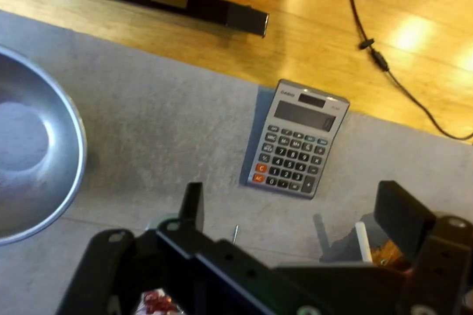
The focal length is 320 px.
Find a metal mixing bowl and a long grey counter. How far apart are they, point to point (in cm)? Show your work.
Metal mixing bowl: pixel (11, 135), depth ~ 37.3 cm
Long grey counter: pixel (157, 109), depth ~ 40.2 cm
Offset in the image plane ~ 16.6 cm
Depth offset = 40.2 - 37.3 = 2.9 cm
Total distance = sqrt(offset in the image plane**2 + depth offset**2) = sqrt(16.6**2 + 2.9**2) = 16.9 cm
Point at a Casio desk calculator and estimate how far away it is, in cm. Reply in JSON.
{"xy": [298, 140], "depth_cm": 42.7}
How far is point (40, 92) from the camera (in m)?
0.355
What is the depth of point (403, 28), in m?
0.495
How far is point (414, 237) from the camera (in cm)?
12.8
